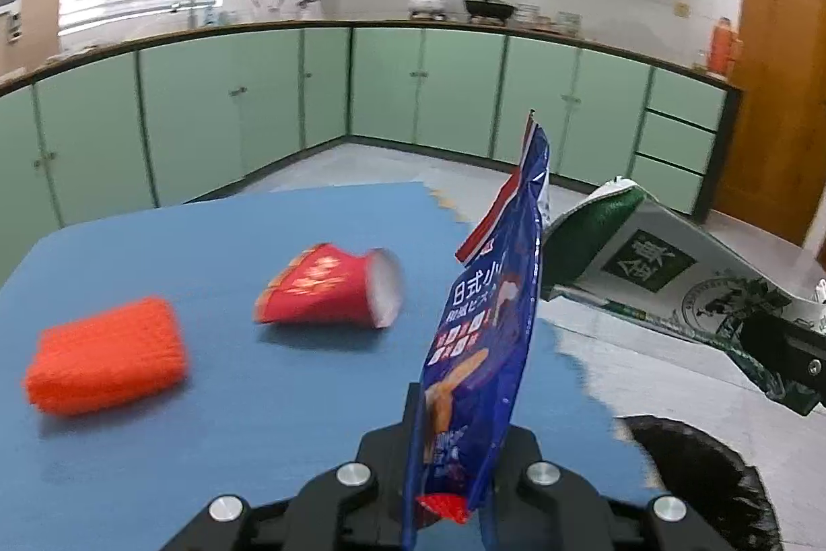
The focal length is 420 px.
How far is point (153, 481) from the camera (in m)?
0.159
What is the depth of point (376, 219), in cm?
40.1
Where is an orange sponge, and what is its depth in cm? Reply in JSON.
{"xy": [106, 357], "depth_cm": 17.8}
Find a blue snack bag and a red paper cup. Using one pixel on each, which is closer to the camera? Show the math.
Blue snack bag: pixel (491, 340), depth ≈ 9.0 cm
Red paper cup: pixel (331, 293), depth ≈ 24.8 cm
Compare the depths: 9.0 < 24.8
Answer: blue snack bag
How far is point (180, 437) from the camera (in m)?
0.185
